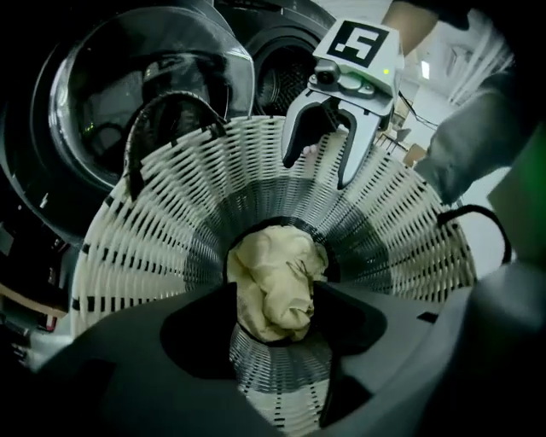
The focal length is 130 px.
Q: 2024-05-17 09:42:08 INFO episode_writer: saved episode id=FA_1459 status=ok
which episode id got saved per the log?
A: FA_1459
Q: Has the yellow cloth at 275,287 got more than 200 mm of space between it and the camera? Answer yes or no.
A: yes
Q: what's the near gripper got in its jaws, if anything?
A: It looks to have a crumpled pale yellow cloth between its jaws.
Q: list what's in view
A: woven basket, crumpled cloth, two grippers, laundry machines, person's arm
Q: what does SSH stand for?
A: Secure Shell
Q: Which is closest to the camera between the spot at 287,253 and the spot at 192,145?
A: the spot at 192,145
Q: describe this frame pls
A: A wrist-camera view looking down into a woven basket, with a second gripper at its rim and front-loading laundry machines behind.
Q: Find the depth of the basket at 153,230.
A: 112 mm
